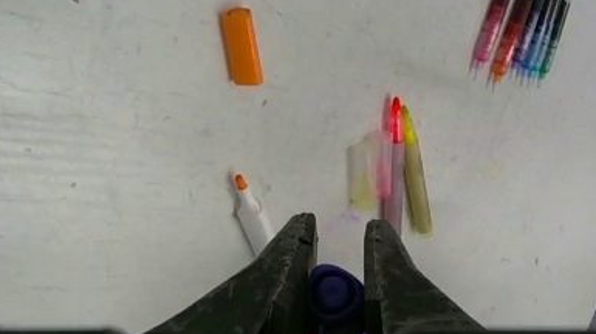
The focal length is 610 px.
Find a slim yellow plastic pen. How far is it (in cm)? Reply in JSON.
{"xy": [412, 149], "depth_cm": 35.5}
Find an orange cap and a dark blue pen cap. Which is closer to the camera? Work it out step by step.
Orange cap: at (237, 22), depth ≈ 24.2 cm
Dark blue pen cap: at (336, 296), depth ≈ 13.0 cm
Depths: 13.0 < 24.2
Closer to the camera: dark blue pen cap
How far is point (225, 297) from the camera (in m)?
0.094
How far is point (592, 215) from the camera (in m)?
0.669
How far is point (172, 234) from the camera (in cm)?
26.3
